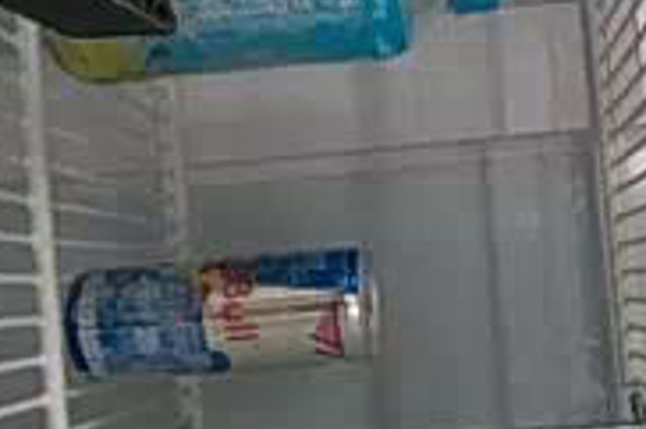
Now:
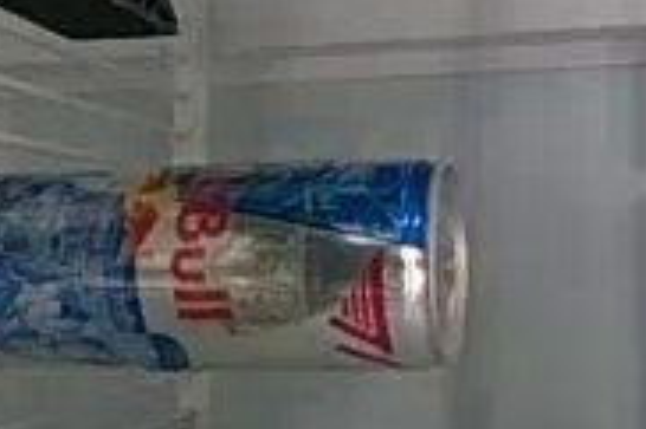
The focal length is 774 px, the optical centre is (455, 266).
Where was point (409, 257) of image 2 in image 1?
[350, 299]
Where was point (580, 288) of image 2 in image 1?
[451, 311]
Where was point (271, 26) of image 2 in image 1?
[229, 147]
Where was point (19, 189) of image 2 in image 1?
[125, 277]
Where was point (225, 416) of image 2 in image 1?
[212, 419]
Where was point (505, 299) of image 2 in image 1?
[402, 322]
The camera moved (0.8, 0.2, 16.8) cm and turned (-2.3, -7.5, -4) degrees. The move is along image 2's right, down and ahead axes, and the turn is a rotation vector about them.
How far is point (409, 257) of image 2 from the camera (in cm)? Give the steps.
Match in image 1: (350, 299)
Lens distortion: small
Corrected for the turn = (350, 299) rotated by (2.3, 7.5, 4) degrees = (451, 264)
Disparity in x = 451 - 409 = 42 px
Pixels from centre = 451 - 455 = -4 px
Depth = (focal length * move right - pixels from centre * move ahead) / disparity = (774 * 0.8 - (-4) * 16.8) / 42 = (619.2 - (-67.2)) / 42 = 686.4 / 42 = 16.3 cm
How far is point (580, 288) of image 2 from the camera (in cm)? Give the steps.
Match in image 1: (451, 311)
Lens distortion: small
Corrected for the turn = (451, 311) rotated by (2.3, 7.5, 4) degrees = (551, 283)
Disparity in x = 551 - 580 = -29 px
Pixels from centre = 551 - 455 = 96 px
Depth = (focal length * move right - pixels from centre * move ahead) / disparity = (774 * 0.8 - 96 * 16.8) / (-29) = (619.2 - 1612.8) / (-29) = -993.6 / (-29) = 34.3 cm
